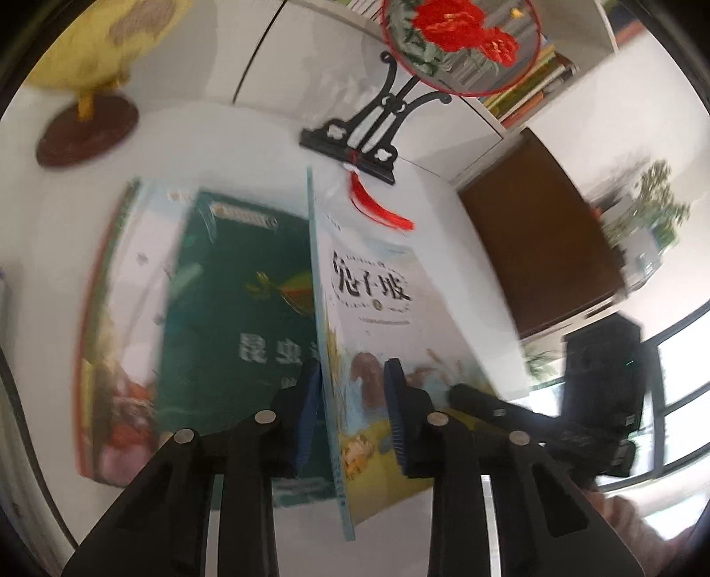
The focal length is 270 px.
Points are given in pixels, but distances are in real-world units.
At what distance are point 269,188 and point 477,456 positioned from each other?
27.5cm

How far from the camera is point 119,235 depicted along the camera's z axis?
138 millimetres

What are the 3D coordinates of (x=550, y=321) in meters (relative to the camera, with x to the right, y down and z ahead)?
(0.363, 0.046, 0.403)

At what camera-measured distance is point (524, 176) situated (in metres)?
0.444

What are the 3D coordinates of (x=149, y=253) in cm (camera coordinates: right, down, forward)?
(-13.5, -2.9, 14.6)

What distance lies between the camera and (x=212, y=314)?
15.4cm

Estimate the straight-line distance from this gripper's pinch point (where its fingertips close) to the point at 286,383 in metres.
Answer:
0.056

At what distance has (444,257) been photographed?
389mm

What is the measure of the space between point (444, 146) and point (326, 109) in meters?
0.247

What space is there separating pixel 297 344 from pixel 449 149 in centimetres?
48.9

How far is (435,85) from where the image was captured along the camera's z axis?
253 mm

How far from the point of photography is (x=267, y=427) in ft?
0.235

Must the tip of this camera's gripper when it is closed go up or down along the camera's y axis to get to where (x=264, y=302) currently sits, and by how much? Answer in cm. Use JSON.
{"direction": "up", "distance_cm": 3.0}

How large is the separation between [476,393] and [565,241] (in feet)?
1.349

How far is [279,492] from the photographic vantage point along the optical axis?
0.421 ft

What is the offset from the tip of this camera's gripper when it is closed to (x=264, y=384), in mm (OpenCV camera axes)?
(-52, 19, 25)

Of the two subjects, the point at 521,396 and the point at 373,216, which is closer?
the point at 373,216

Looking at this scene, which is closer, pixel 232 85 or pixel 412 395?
pixel 412 395

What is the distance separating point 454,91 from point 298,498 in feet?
1.423

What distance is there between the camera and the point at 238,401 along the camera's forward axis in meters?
0.142

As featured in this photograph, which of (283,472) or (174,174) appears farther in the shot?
(174,174)

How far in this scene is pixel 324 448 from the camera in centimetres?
15.7

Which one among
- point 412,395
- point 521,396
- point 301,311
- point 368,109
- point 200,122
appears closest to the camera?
point 412,395

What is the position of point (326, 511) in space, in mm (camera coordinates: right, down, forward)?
(-18, 157, 155)

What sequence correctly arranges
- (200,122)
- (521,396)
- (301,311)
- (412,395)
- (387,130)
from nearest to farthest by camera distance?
(412,395), (301,311), (200,122), (387,130), (521,396)

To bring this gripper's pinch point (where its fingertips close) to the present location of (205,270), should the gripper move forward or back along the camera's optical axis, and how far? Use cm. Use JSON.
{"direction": "forward", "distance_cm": 3.2}

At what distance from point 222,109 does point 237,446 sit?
37.8 centimetres
